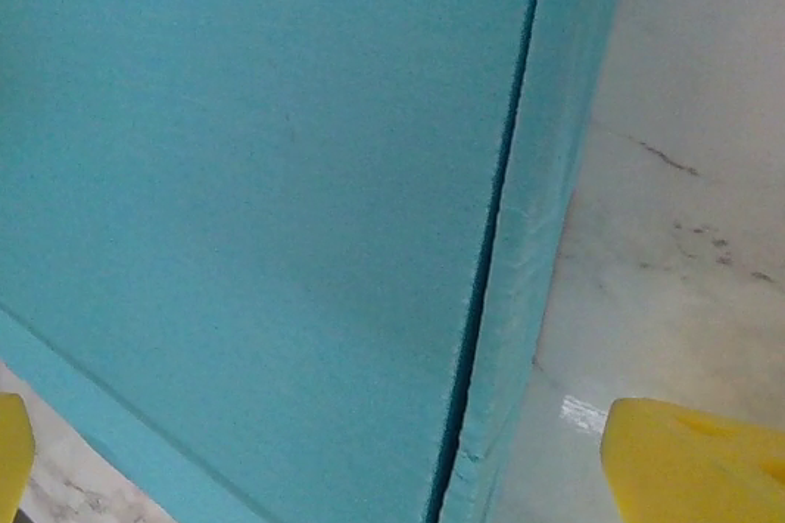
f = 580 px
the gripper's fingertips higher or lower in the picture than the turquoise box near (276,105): Lower
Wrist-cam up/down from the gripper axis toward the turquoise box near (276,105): Up
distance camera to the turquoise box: 4.3 inches
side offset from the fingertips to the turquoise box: 0.3 inches left
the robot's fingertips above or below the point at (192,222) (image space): Below
